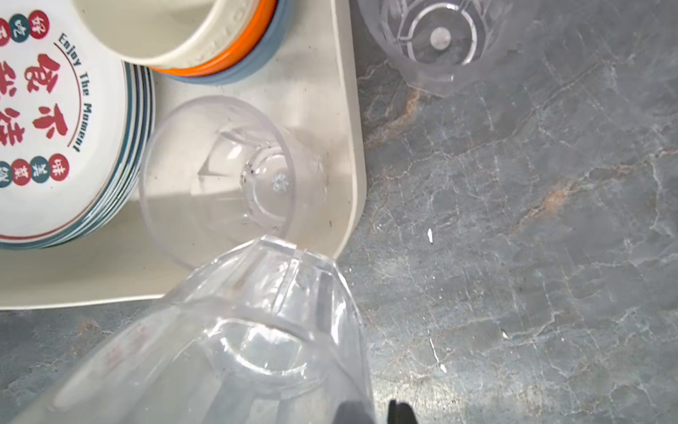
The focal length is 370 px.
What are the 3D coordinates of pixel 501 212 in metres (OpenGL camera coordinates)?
(0.111, 0.000, -0.243)

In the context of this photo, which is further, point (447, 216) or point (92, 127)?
point (92, 127)

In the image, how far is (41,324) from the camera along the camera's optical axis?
33.9 cm

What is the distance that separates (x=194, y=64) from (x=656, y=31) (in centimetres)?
27.8

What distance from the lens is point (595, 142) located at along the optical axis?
22.6 cm

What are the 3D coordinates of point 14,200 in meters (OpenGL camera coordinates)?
(-0.239, 0.008, -0.298)

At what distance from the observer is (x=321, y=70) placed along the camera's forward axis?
0.261 meters

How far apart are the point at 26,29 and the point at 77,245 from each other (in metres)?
0.152

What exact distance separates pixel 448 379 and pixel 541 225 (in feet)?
0.394

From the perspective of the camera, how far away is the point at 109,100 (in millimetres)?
268

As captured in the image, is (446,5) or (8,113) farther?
(8,113)

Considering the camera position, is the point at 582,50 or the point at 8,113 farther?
the point at 8,113

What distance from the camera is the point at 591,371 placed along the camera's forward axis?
236mm

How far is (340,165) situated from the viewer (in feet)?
0.862

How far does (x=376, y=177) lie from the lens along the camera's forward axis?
0.261m

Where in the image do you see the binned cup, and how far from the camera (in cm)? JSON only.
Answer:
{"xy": [220, 181], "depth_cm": 26.9}

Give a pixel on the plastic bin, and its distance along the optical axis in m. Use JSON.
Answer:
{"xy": [350, 100], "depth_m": 0.190}

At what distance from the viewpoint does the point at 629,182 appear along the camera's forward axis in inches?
8.76

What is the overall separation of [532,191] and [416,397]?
159 mm
